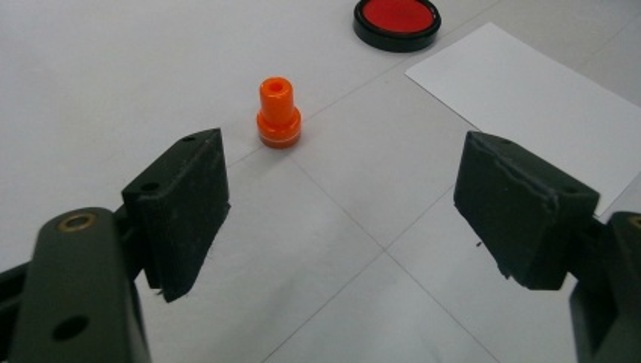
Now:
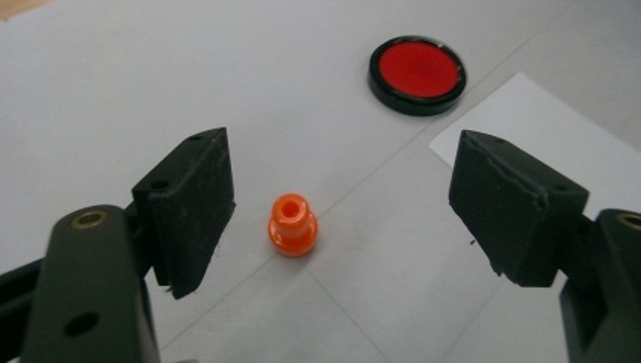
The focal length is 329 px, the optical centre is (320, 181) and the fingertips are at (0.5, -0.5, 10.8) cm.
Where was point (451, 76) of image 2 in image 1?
[426, 17]
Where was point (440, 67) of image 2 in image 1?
[417, 12]
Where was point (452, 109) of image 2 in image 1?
[428, 48]
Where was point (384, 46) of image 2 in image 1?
out of view
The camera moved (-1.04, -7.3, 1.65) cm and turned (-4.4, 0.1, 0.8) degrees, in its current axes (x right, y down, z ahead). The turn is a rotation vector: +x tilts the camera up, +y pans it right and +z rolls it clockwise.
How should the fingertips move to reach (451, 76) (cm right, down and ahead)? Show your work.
In image 1: (426, 17)
Lens distortion: small
Without the rotation = (426, 17) rotated by (4.4, -0.1, -0.8) degrees = (427, -17)
Disparity in y = -17 - 76 = -93 px
Pixels from centre = -17 - 181 = -198 px
Depth = (focal length · move down - pixels from centre · move ahead) / disparity = (329 · (-7.3) - (-198) · 1.65) / (-93) = (-2401.7 - (-326.7)) / (-93) = -2075 / (-93) = 22.3 cm
Right of the camera = (x - centre x) · depth / focal length = (451 - 320) · 22.3 / 329 = 8.9 cm
Down from the camera = (y - centre y) · depth / focal length = (76 - 181) · 22.3 / 329 = -7.1 cm
Offset = (right, down, depth) - fingertips = (8.9, -7.1, 22.3) - (0.5, -0.5, 10.8) = (8.4, -6.6, 11.5) cm
Would closing now pinch that exact spot? no
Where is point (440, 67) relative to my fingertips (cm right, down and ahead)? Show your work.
In image 1: (417, 12)
Lens distortion: small
Without the rotation = (417, 12) rotated by (4.4, -0.1, -0.8) degrees = (418, -23)
Disparity in y = -23 - 67 = -90 px
Pixels from centre = -23 - 181 = -204 px
Depth = (focal length · move down - pixels from centre · move ahead) / disparity = (329 · (-7.3) - (-204) · 1.65) / (-90) = (-2401.7 - (-336.6)) / (-90) = -2065.1 / (-90) = 22.9 cm
Right of the camera = (x - centre x) · depth / focal length = (440 - 320) · 22.9 / 329 = 8.4 cm
Down from the camera = (y - centre y) · depth / focal length = (67 - 181) · 22.9 / 329 = -7.9 cm
Offset = (right, down, depth) - fingertips = (8.4, -7.9, 22.9) - (0.5, -0.5, 10.8) = (7.9, -7.4, 12.1) cm
Would closing now pinch that exact spot? no
